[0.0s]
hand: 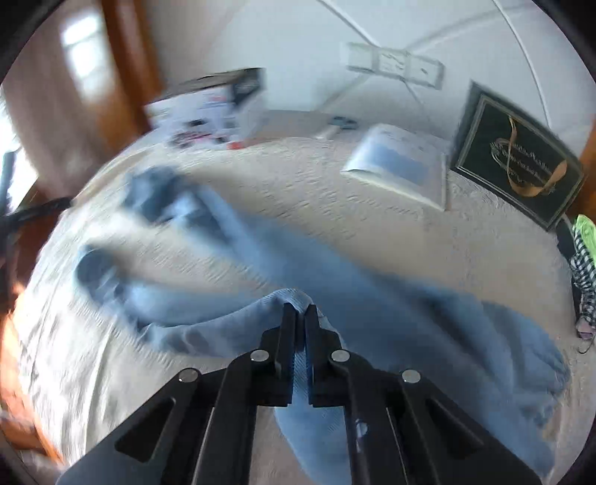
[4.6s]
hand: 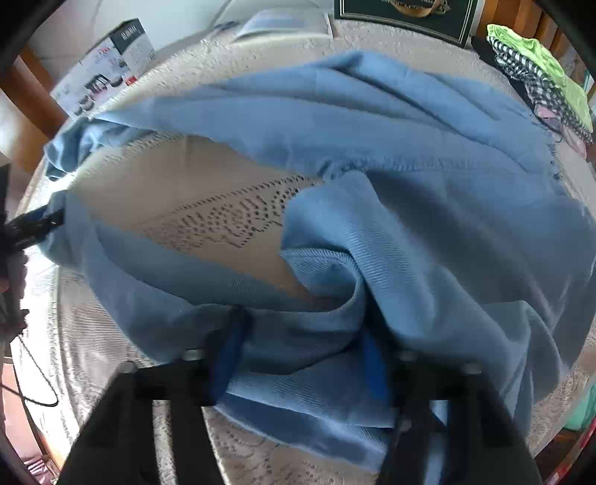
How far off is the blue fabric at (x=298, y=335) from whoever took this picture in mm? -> Roughly 105 mm
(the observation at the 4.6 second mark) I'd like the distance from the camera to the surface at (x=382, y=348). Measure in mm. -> Roughly 81 mm
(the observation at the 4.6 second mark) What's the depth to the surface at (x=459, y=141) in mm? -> Roughly 134 mm
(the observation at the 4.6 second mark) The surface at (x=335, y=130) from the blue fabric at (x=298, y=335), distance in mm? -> Roughly 128 mm
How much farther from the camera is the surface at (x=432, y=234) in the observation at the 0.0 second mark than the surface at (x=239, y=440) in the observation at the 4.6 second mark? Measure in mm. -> 164 mm
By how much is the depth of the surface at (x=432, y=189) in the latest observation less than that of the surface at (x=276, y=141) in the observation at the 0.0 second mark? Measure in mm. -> 257 mm
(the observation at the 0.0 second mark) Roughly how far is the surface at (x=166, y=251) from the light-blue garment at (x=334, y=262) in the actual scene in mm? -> Roughly 217 mm
